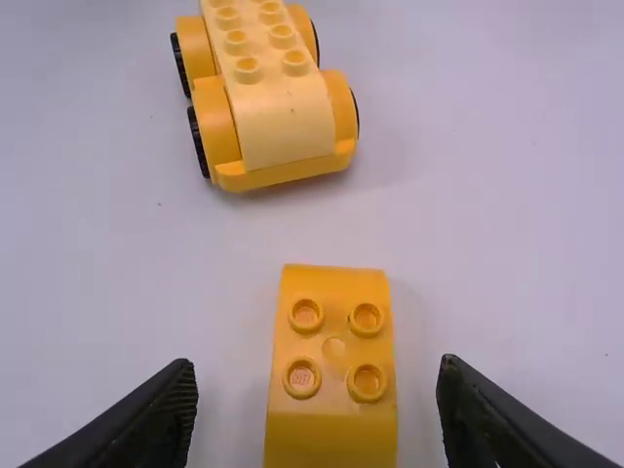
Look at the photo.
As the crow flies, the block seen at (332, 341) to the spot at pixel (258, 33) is 11.2 centimetres.
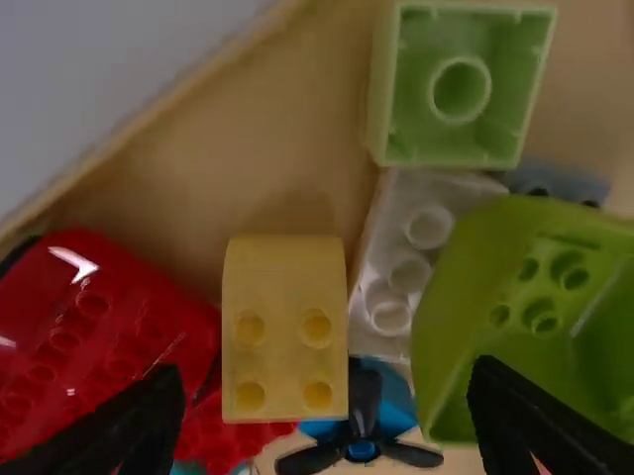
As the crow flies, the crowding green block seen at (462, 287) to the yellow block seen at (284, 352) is 4.9 centimetres.
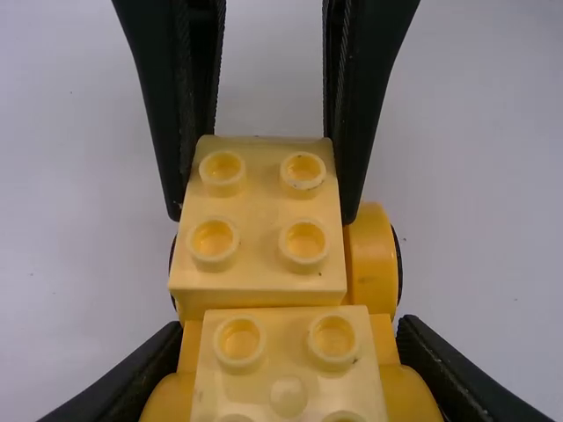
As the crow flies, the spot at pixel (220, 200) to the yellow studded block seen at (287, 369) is 3.4 centimetres.
